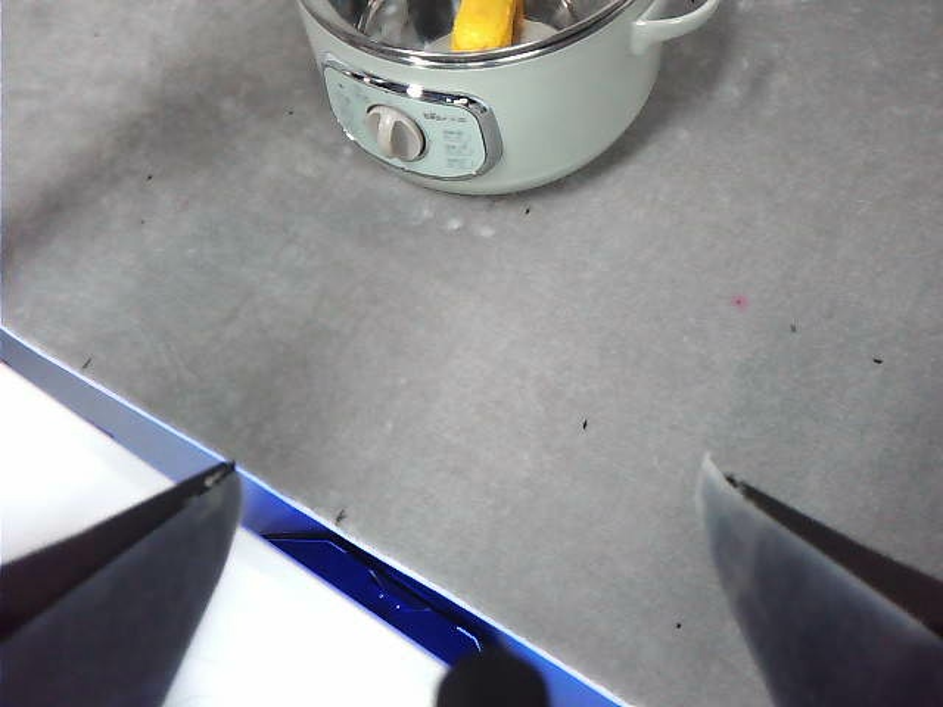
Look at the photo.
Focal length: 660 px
Question for the scene: gripper goes 57 cm ahead in its facing direction — is the yellow corn at [486, 22] still beyond it? no
How far is the pot at [545, 134] laterally from where the fingertips are? Answer in a sentence. The lateral shift required before the jaws line up with the pot at [545, 134] is 4.0 cm to the right.
In the wrist-mounted camera's picture, how far above or below the tool's aim does the yellow corn at [486, 22] appear? Answer in a sentence. In the end effector frame, the vertical misalignment between the approach axis and the yellow corn at [486, 22] is 11.5 cm up.
how much further forward from the jaw tips to the pot at [545, 134]
Answer in a sentence. The gripper's remaining advance to be level with the pot at [545, 134] is 32.1 cm.
how much left or right till im lined up with the yellow corn at [486, 22]
Answer in a sentence. The lateral offset of the yellow corn at [486, 22] from the gripper fingertips is 0.3 cm to the right.
Along the gripper frame's vertical axis, how far is the pot at [545, 134] from where the gripper points? Answer in a sentence. In the gripper's frame, the pot at [545, 134] sits relative to its pointing line, up or down, at 4.8 cm up.
